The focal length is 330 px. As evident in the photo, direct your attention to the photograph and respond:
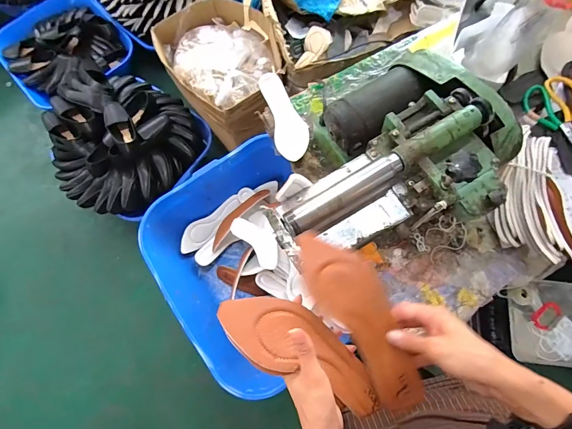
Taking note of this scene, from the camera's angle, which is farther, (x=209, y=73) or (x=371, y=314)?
(x=209, y=73)

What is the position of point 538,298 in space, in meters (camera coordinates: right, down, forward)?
(0.732, 0.245, 0.955)

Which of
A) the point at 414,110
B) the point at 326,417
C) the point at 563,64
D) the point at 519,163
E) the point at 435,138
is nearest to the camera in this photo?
the point at 326,417

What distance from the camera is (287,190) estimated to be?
48.9 cm

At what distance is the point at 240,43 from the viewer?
1223 millimetres

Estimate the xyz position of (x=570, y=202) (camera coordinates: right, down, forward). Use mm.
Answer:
(594, -25, 692)

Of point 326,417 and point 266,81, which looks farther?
point 266,81

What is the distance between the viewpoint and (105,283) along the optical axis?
1394 mm

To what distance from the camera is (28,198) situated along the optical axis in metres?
1.471

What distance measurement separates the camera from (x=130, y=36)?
1.512 meters

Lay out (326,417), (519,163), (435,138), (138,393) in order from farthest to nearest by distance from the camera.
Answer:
(138,393) → (519,163) → (435,138) → (326,417)

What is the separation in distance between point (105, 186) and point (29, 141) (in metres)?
0.717

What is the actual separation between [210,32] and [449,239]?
1106 millimetres

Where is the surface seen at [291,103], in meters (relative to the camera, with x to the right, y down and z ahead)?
(0.013, -0.265, 0.796)

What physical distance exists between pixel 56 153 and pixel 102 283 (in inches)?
22.03

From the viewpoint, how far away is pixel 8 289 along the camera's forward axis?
1375 millimetres

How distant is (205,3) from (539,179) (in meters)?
1.232

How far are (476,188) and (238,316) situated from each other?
37.8 cm

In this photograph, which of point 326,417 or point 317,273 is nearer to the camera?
point 326,417

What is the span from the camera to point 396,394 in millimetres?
379

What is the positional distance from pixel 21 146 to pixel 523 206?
1.973 m

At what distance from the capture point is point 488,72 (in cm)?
74.1

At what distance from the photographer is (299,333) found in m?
0.334
